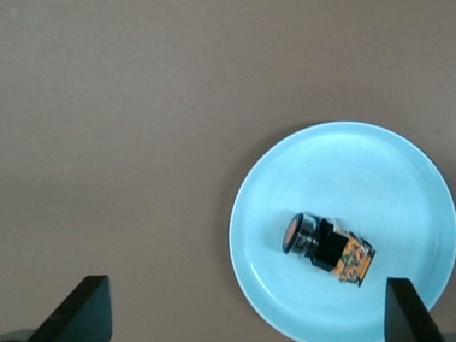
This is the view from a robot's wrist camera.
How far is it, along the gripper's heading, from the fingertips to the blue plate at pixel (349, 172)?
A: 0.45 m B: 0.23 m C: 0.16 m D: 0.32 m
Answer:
B
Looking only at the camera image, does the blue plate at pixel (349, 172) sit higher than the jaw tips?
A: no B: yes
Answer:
B
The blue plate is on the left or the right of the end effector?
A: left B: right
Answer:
B
